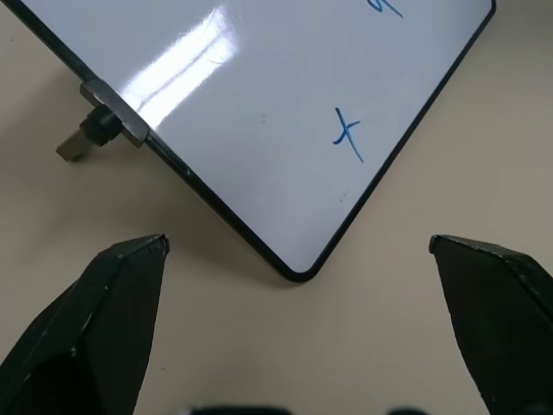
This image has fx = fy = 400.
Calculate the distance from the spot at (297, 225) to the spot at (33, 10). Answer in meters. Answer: approx 0.126 m
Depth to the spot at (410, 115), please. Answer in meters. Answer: 0.211 m or so.
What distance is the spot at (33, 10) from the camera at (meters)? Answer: It's roughly 0.135 m from the lens.
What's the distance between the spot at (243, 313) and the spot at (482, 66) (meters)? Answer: roughly 0.192 m
